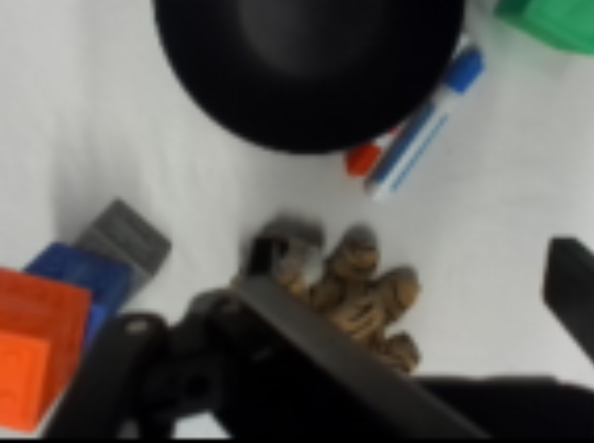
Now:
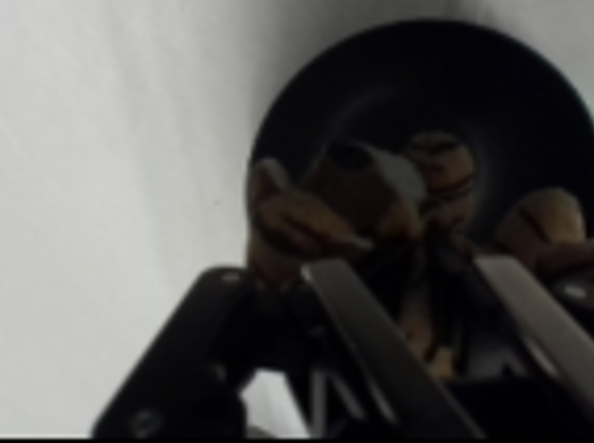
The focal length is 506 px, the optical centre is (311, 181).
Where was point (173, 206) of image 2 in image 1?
out of view
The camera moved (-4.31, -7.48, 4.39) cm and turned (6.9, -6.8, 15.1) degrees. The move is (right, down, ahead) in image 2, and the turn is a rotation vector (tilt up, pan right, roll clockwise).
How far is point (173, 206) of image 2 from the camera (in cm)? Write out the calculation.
In image 1: out of view, so can't triangulate
Depth by eye ≈ 32.1 cm
